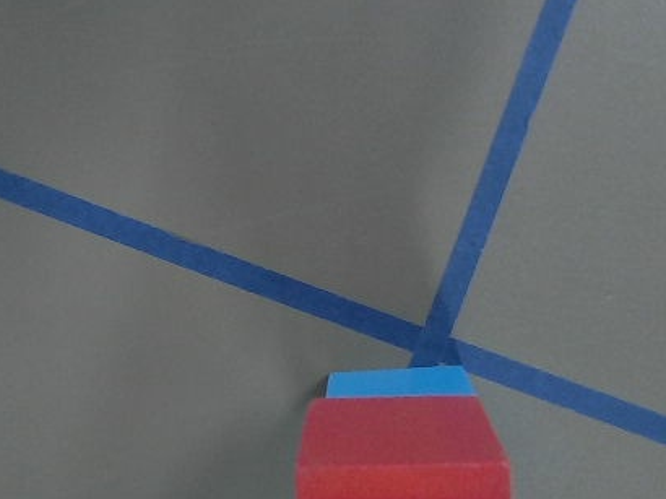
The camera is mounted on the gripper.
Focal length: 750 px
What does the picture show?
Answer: A red block sits in front of or on top of a blue block at the bottom edge, on a grey surface crossed by two strips of blue tape.
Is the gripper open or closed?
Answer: No gripper is visible
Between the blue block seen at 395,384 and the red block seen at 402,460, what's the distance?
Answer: 7.5 centimetres.
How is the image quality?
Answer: The image is rather dim and slightly soft, but the main shapes are clear.
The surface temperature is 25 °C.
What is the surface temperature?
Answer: The surface temperature is 25 °C.
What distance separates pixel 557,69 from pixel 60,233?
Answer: 18.0 centimetres.
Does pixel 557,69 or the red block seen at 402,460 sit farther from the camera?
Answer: Pixel 557,69.
